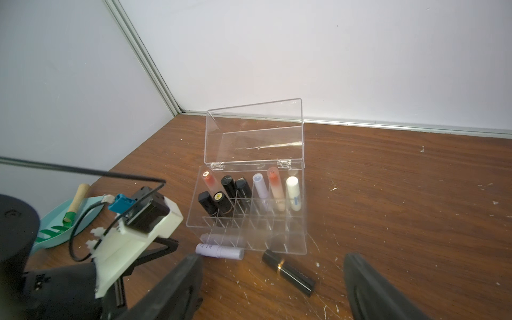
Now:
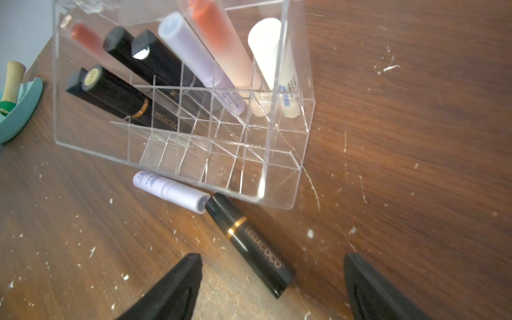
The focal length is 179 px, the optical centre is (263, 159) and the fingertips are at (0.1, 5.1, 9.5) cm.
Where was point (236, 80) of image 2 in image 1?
[276, 195]
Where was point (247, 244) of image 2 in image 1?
[289, 271]
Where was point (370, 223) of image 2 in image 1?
[343, 254]
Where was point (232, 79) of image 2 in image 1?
[274, 195]
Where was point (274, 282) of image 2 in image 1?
[307, 287]
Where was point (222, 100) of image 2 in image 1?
[265, 204]
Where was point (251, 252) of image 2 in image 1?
[292, 275]
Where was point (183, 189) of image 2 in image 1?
[232, 249]
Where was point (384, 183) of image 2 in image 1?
[343, 235]
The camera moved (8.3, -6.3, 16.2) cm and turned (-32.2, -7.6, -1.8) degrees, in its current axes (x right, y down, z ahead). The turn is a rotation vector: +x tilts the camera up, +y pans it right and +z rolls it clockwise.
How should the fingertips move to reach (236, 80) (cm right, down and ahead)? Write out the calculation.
Match in image 1: (276, 195)
Lens distortion: small
Without the rotation = (276, 195) rotated by (32.2, 7.6, 1.8) degrees = (303, 91)
Parallax in x = 303 - 236 = 67 px
Pixels from centre = 303 - 263 = 40 px
Depth = (focal length × move right - pixels from centre × move ahead) / parallax = (179 × 8.3 - 40 × 16.2) / 67 = (1485.7 - 648) / 67 = 837.7 / 67 = 12.5 cm
Right of the camera ≈ -1.9 cm
Down from the camera ≈ -5.2 cm
From the fingertips = (right, down, depth) - fingertips = (-1.9, -5.2, 12.5) - (0.1, 5.1, 9.5) = (-2.0, -10.3, 3.0) cm
Would closing now pinch that exact spot? no
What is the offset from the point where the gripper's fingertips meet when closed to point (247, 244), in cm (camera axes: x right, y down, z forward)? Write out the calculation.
Match in image 1: (289, 271)
Lens distortion: small, but non-square pixels can throw off triangulation
Depth ≈ 12.5 cm
Right of the camera ≈ -1.2 cm
Down from the camera ≈ 5.5 cm
From the fingertips = (right, down, depth) - fingertips = (-1.2, 5.5, 12.5) - (0.1, 5.1, 9.5) = (-1.3, 0.4, 3.0) cm
Would closing now pinch that exact spot? no
